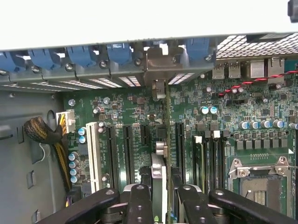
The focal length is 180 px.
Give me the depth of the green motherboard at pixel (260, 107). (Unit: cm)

The camera is 21.5 centimetres from the green motherboard at pixel (260, 107).

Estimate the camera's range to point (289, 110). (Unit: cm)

Roughly 21.4 centimetres.

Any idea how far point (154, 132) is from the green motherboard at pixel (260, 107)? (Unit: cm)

Around 12.9 centimetres.

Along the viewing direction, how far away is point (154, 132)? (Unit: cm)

Close to 21.8 centimetres.

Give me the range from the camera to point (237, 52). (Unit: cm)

Somewhere near 15.7 centimetres.

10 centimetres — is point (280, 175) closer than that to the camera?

no

